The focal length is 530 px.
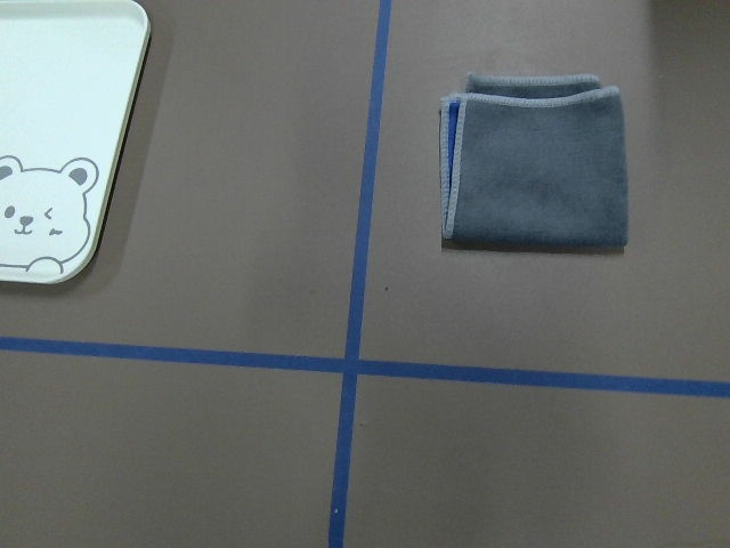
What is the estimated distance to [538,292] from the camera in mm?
365

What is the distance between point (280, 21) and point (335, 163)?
151 mm

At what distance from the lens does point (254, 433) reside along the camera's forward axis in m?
0.36

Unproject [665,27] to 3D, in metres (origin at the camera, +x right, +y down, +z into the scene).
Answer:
(0.236, -0.192, 0.413)

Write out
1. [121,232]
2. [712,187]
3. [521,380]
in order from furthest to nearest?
1. [121,232]
2. [712,187]
3. [521,380]

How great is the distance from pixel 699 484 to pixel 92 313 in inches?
16.87

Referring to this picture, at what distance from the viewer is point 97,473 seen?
1.192ft

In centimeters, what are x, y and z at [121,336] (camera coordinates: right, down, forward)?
(-18.1, 4.7, 39.0)

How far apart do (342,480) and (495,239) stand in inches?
7.57

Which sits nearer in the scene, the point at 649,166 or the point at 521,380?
the point at 521,380

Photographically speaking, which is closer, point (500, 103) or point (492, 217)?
point (492, 217)

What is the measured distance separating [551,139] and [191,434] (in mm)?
331

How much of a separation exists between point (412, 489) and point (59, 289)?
302 mm

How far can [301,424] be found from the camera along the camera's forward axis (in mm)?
357

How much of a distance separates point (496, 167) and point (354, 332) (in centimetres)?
15.7

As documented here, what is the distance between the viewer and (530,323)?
1.178 feet

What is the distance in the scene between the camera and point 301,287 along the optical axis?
0.39 metres

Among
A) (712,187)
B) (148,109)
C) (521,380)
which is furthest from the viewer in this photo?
(148,109)

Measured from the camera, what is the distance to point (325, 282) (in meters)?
0.38

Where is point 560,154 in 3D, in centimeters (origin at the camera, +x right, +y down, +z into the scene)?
(14.0, -8.5, 38.1)

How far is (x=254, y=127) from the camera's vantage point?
43.0cm

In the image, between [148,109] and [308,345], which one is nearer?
[308,345]

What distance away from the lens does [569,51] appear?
0.42 metres
